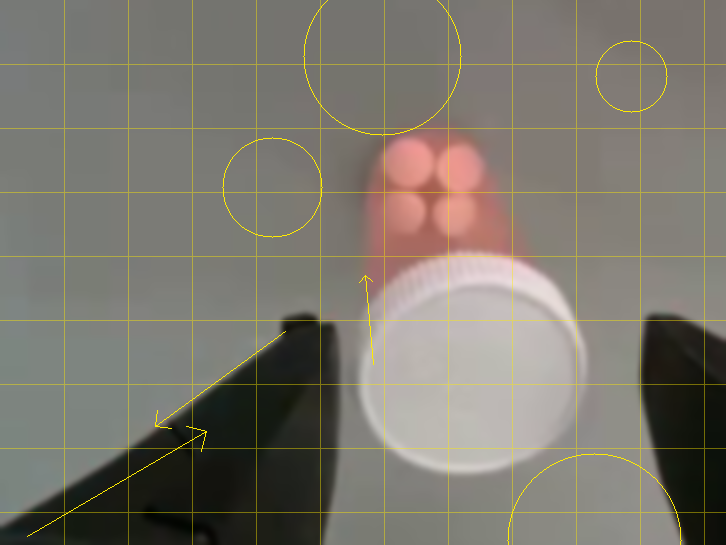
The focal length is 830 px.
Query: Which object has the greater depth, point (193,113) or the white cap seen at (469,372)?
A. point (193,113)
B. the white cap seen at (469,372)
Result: A. point (193,113)
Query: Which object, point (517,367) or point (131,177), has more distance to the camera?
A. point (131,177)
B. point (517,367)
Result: A. point (131,177)
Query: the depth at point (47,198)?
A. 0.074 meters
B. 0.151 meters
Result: B. 0.151 meters
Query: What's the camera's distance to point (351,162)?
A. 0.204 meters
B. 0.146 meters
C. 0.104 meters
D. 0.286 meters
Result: B. 0.146 meters
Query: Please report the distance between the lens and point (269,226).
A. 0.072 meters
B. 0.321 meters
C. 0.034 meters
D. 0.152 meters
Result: D. 0.152 meters
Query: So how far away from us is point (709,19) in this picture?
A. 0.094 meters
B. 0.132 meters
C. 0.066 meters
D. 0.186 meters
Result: B. 0.132 meters
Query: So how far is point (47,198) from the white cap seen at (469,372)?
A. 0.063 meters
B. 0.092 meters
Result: B. 0.092 meters
